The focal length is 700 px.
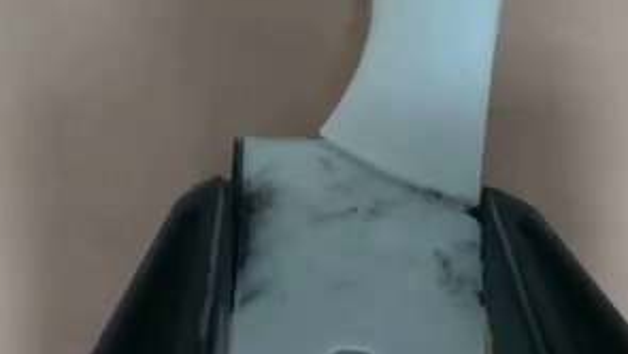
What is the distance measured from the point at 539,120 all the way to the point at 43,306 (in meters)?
0.12

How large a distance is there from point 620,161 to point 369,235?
72 mm

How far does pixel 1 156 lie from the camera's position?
149mm

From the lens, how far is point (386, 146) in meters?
0.12

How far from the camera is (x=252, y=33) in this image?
0.510ft

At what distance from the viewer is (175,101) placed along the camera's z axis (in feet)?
0.50

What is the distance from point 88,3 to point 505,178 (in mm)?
99

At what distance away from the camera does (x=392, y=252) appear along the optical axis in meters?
0.12

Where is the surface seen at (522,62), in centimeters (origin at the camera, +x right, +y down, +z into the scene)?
(4.6, -2.5, 15.5)

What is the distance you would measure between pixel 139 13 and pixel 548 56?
9.0 centimetres

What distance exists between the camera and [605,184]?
0.513 ft

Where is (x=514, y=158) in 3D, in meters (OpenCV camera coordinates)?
(0.044, -0.004, 0.153)

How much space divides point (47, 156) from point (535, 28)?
11.0cm

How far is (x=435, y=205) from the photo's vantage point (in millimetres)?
120

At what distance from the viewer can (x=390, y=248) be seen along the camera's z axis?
118mm

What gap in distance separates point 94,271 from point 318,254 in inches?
2.23

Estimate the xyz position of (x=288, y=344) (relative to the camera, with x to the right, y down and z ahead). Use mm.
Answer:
(-4, 28, 115)

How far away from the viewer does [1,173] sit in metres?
0.15
